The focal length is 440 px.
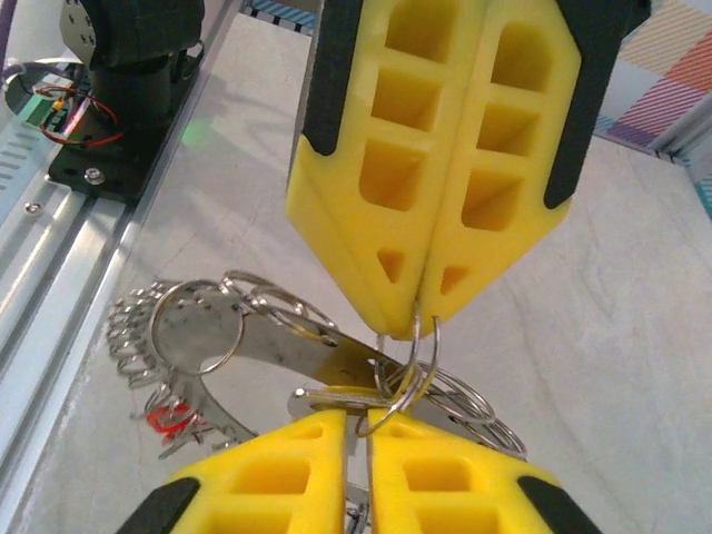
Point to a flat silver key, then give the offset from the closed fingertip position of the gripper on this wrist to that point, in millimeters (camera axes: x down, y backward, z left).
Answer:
(328,396), offset (-5, -9, 7)

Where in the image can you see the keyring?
(292,325)

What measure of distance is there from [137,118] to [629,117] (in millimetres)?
745

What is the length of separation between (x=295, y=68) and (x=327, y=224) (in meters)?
0.50

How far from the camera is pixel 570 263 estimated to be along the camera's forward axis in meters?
0.48

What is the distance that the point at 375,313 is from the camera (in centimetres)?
8.1

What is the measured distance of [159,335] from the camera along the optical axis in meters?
0.11

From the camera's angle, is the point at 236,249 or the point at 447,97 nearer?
the point at 447,97

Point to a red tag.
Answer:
[167, 421]

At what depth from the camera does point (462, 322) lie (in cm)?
39.6

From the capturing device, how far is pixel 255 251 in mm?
368

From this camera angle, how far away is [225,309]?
10.8 cm

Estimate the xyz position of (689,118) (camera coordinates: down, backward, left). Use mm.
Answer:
(-246, -709, -554)

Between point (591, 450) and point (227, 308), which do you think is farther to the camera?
point (591, 450)

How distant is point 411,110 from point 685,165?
874 mm

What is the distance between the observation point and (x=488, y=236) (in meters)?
0.08

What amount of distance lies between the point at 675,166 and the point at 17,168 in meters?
0.85

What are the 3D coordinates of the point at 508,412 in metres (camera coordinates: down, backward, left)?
(0.120, -0.364, -0.132)

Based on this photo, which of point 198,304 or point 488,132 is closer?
point 488,132

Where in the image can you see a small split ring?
(415, 354)

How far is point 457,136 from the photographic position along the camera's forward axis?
2.92 inches
